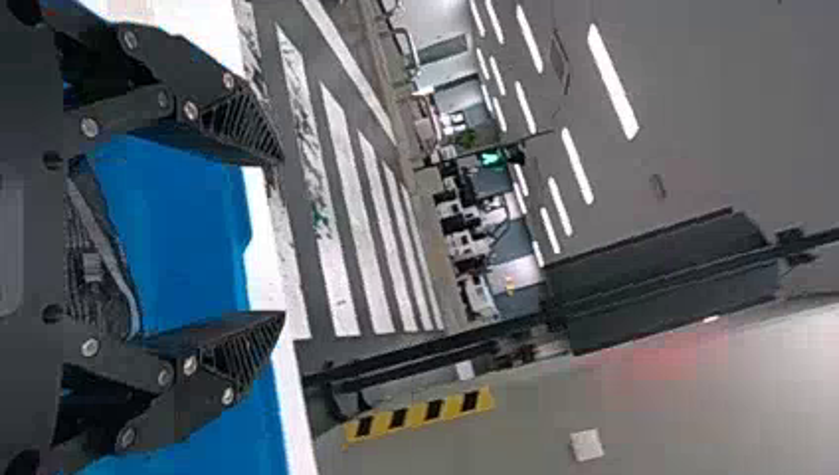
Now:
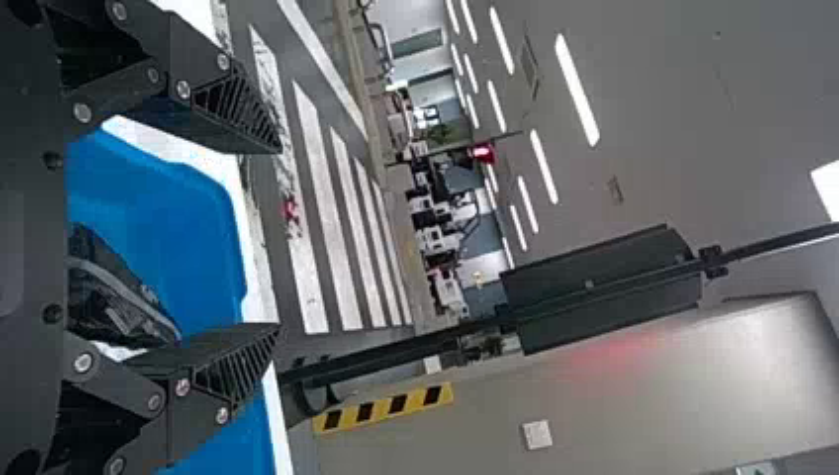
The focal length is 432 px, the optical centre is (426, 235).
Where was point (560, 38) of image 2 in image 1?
[593, 29]
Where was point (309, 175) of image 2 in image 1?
[338, 175]
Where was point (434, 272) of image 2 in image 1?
[464, 277]
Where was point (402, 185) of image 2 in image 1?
[431, 188]
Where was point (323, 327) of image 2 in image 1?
[354, 330]
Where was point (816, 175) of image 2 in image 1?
out of view
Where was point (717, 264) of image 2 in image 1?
[798, 250]
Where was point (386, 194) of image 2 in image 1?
[415, 198]
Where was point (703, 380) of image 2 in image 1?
[776, 386]
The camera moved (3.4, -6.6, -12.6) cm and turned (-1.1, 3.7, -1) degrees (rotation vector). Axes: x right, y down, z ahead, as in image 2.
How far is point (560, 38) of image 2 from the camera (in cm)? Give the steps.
Match in image 1: (593, 29)
Lens distortion: small
Without the rotation = (593, 29) rotated by (1.1, -3.7, 1) degrees = (567, 26)
Parallax in y = 26 - 38 = -12 px
Pixels from centre = 26 - 235 = -209 px
Depth = (focal length * move down - pixels from centre * move ahead) / parallax = (432 * (-6.6) - (-209) * (-12.6)) / (-12) = (-2851.2 - 2633.4) / (-12) = -5484.6 / (-12) = 457.1 cm
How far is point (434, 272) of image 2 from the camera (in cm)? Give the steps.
Match in image 1: (464, 277)
Lens distortion: small
Without the rotation = (464, 277) rotated by (1.1, -3.7, 1) degrees = (435, 269)
Parallax in y = 269 - 272 = -3 px, too small to triangulate
Estimated depth: about 960.7 cm
